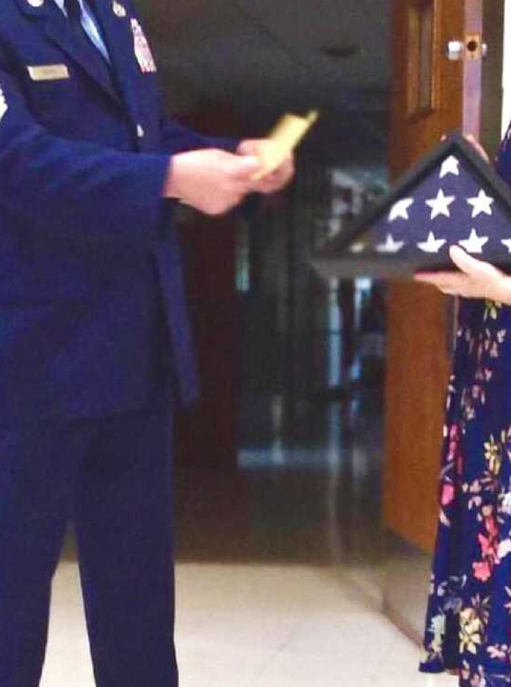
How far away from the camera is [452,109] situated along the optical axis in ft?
8.44

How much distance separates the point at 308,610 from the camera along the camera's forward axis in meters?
3.27

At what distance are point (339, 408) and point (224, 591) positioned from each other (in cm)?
572

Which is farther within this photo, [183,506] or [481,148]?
[183,506]

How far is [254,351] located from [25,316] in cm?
441

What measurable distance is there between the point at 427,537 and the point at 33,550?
126cm

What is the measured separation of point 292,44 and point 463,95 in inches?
14.0

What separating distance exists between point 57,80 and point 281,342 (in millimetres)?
487

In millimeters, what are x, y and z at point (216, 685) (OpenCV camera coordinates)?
(-79, 700, 2628)

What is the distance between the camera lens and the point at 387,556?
322 centimetres

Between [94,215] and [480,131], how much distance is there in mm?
1397

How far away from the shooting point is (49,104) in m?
1.66

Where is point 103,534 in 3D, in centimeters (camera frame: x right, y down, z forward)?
(-22, 28, 187)

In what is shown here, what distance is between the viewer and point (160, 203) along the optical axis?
1.49m

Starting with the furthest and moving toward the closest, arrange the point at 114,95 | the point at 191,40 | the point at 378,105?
the point at 191,40 → the point at 378,105 → the point at 114,95

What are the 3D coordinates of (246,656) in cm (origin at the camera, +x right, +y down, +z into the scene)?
(-2, 70, 285)

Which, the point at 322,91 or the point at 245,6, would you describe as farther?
the point at 245,6

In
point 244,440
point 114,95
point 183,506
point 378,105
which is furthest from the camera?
point 244,440

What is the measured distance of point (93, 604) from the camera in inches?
75.1

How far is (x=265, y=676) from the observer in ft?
8.82

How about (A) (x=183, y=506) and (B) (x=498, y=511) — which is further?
(A) (x=183, y=506)

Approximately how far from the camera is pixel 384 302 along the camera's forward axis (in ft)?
6.74

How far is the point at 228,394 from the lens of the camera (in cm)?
593
